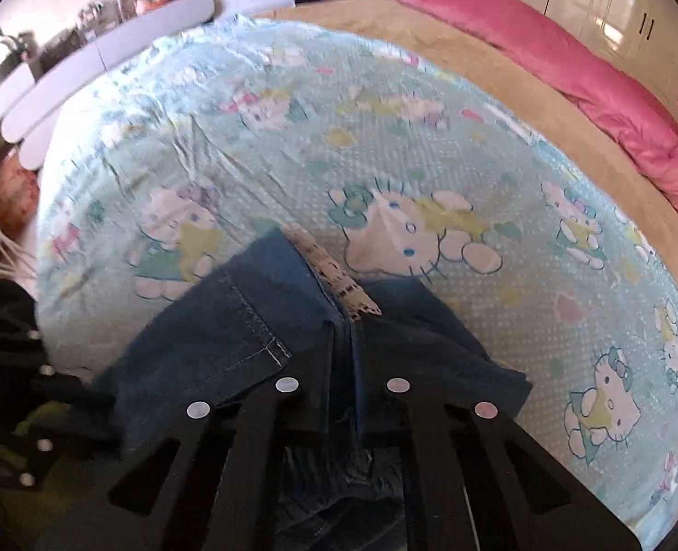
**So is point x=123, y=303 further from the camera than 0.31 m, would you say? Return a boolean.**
False

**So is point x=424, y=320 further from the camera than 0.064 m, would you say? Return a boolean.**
True

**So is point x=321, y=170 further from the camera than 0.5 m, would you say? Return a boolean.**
False

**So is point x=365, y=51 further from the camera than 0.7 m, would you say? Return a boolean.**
False

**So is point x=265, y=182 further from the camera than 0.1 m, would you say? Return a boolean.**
True

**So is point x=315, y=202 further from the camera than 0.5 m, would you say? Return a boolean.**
False

